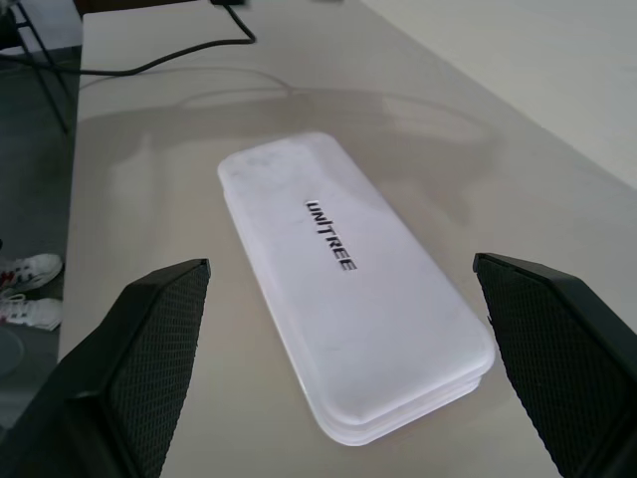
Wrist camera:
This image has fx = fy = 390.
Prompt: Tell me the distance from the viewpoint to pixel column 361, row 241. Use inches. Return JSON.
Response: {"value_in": 8.9}

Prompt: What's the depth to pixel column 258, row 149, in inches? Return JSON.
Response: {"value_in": 11.3}

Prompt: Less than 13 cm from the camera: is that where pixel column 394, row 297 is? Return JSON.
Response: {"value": false}

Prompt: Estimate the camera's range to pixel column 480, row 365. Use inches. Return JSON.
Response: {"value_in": 6.8}

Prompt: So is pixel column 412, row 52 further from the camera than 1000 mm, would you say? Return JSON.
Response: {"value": false}

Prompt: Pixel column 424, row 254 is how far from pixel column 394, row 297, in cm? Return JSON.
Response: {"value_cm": 3.4}

